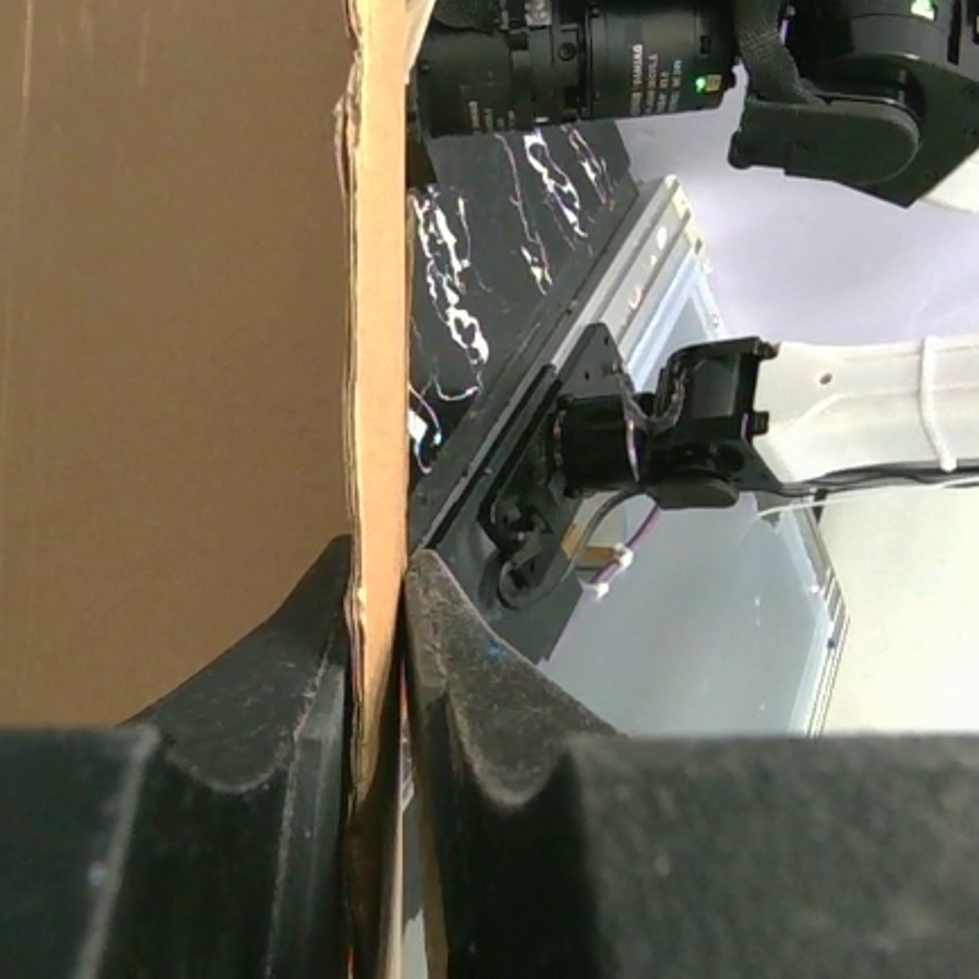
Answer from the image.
How far must the arm move sideways so the gripper is aligned with the box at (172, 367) in metres? A rough figure will do. Leave out the unit. Count left as positive.

0.05

Distance from the jaw tips to the box along the approach axis in metres? A rough figure will do. Leave out the unit.

0.07

